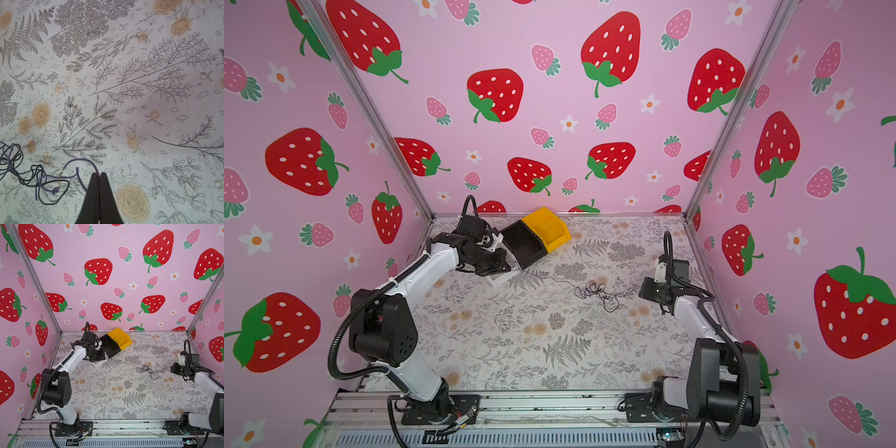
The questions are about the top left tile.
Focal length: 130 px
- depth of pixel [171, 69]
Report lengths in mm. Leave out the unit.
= 161
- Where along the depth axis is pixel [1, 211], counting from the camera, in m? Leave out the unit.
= 0.208
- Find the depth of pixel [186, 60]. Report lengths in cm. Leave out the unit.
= 15.8
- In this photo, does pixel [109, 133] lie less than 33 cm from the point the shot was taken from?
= yes
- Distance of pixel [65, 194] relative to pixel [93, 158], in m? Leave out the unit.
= 0.068
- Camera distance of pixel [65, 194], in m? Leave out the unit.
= 0.180
